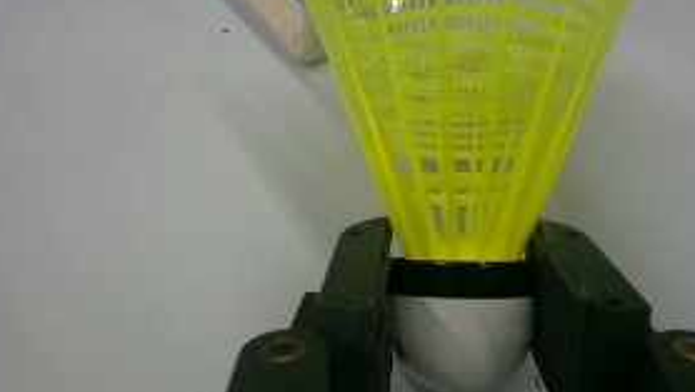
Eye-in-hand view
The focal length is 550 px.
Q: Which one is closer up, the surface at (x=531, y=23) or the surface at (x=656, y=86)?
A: The surface at (x=531, y=23).
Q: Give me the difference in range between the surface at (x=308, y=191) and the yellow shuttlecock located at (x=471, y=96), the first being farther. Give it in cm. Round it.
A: About 5cm.
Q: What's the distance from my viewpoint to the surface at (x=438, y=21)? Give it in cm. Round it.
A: About 8cm.
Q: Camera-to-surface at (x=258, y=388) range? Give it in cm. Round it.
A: About 6cm.
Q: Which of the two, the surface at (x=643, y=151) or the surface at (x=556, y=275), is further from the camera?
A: The surface at (x=643, y=151).
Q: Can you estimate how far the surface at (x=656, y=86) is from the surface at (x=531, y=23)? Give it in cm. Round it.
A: About 7cm.
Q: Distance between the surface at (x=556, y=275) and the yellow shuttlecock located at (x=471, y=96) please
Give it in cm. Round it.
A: About 3cm.
